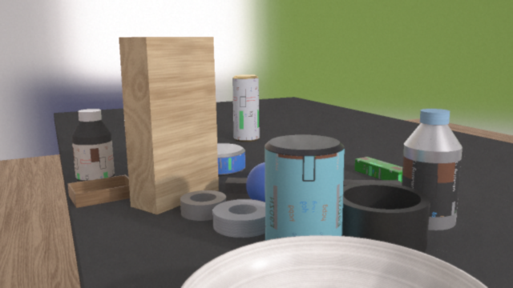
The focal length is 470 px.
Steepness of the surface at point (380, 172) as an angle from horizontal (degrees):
89°
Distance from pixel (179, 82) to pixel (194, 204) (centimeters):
14.7 centimeters
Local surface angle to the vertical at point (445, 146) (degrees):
35°
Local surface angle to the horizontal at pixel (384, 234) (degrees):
90°
